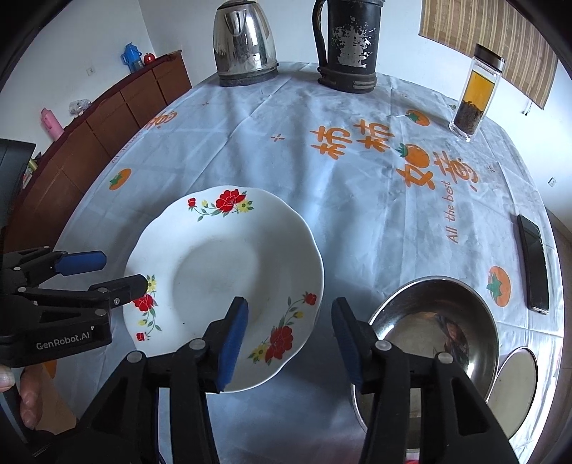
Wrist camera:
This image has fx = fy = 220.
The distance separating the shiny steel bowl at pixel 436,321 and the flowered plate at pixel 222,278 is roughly 0.18 metres.
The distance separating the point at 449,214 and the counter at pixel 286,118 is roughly 0.29 metres.
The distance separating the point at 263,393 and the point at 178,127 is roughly 0.45 metres.
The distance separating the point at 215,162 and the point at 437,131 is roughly 0.40 metres.
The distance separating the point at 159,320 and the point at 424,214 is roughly 0.30 metres.
